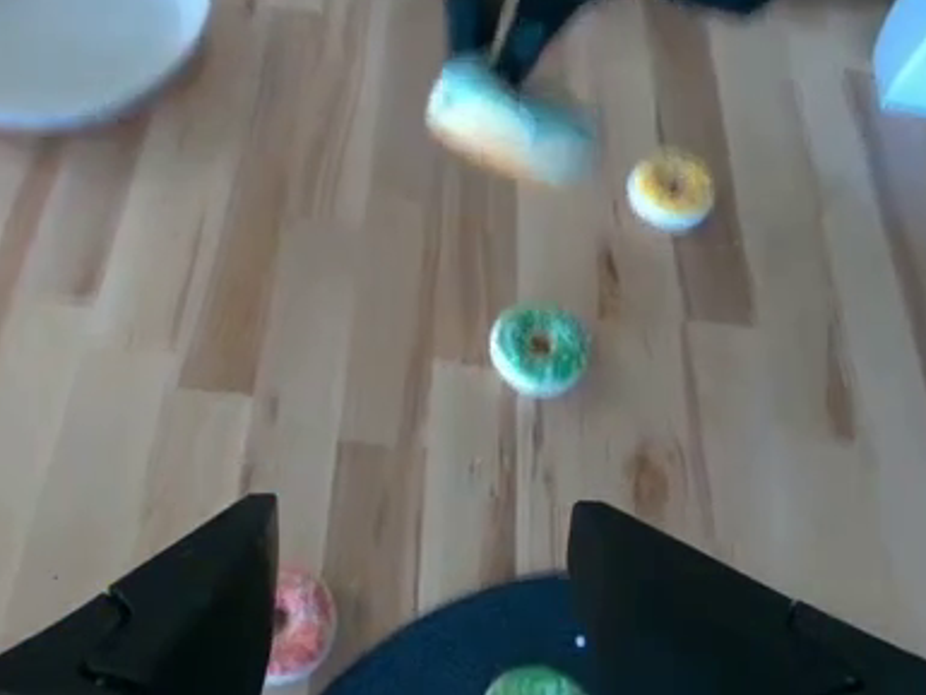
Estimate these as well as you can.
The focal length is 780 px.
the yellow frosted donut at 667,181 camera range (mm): 443
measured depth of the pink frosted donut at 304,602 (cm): 32.8
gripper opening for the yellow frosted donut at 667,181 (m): 0.047
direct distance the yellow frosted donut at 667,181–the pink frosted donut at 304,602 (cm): 31.0
